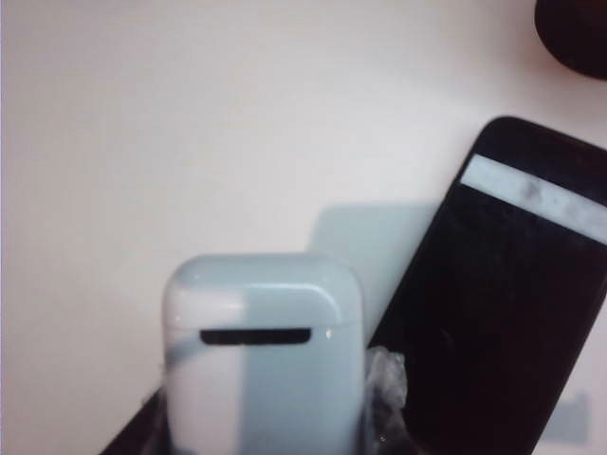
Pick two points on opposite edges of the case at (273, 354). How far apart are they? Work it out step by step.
True size: about 4.1 cm
Endpoints: (164, 354), (363, 354)
Size in the image = 363 - 164 = 199 px
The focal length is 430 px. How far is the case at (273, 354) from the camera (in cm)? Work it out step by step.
Distance from the camera = focal length * true size / size in the image = 430 * 4.1 / 199 = 8.9 cm
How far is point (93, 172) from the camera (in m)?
0.28
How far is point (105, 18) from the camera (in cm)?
31.8
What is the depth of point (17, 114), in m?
0.31
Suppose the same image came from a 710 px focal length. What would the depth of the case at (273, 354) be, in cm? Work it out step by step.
Distance from the camera = focal length * true size / size in the image = 710 * 4.1 / 199 = 14.6 cm
